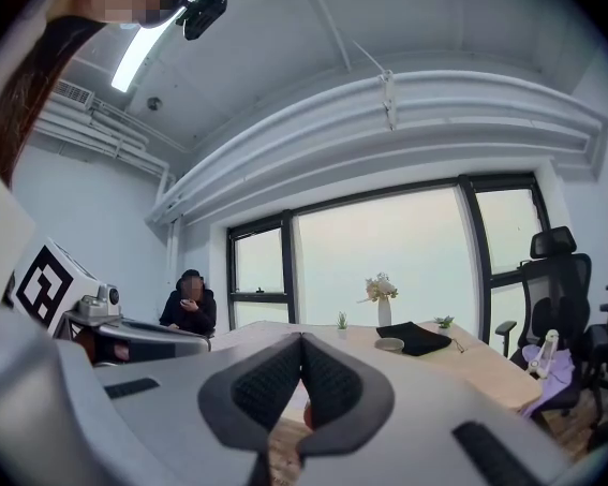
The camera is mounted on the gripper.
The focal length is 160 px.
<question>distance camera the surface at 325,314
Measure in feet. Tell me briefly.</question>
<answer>It's 4.7 ft away.</answer>
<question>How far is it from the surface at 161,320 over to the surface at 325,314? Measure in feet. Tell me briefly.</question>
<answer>5.2 ft or so.</answer>
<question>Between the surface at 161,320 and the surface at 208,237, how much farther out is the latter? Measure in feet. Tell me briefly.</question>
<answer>The surface at 208,237 sits 2.3 ft further back.</answer>
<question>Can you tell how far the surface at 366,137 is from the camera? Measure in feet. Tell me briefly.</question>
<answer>That's 3.4 ft.</answer>
